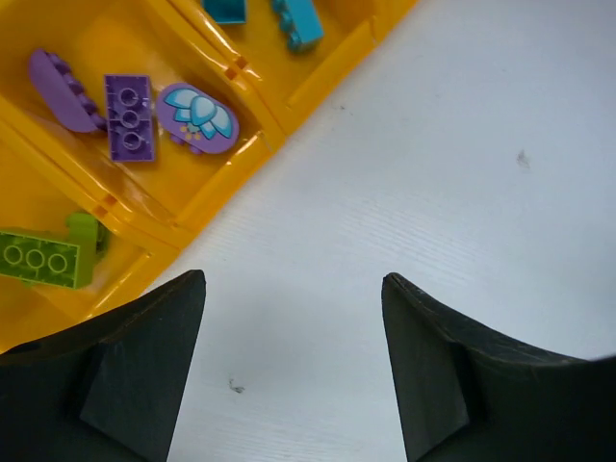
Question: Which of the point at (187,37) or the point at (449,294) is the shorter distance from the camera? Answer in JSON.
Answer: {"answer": "point at (187,37)"}

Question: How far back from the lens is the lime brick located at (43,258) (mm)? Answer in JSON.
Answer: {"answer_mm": 247}

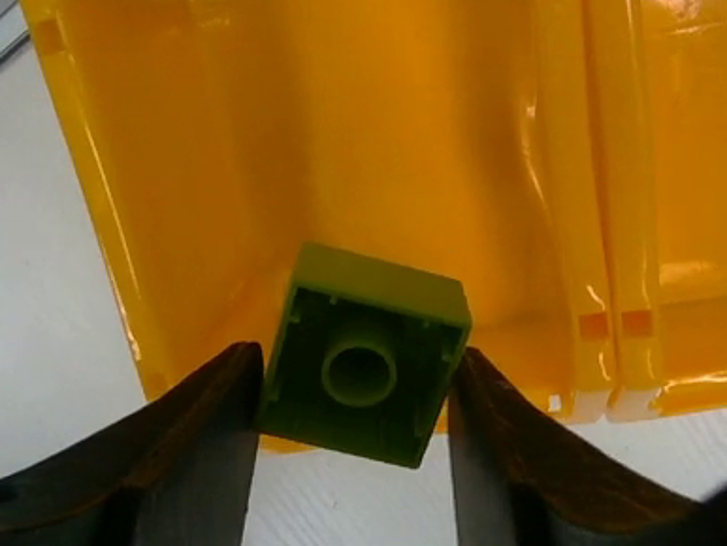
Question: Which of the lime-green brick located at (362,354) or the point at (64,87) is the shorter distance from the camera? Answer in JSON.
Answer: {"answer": "lime-green brick located at (362,354)"}

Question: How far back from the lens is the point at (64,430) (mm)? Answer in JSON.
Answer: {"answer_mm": 298}

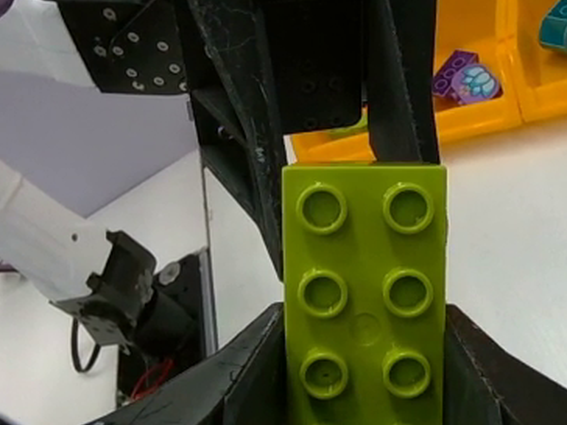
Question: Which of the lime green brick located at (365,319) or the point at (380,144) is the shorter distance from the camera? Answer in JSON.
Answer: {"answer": "lime green brick located at (365,319)"}

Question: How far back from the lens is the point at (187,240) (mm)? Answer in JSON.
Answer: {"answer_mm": 754}

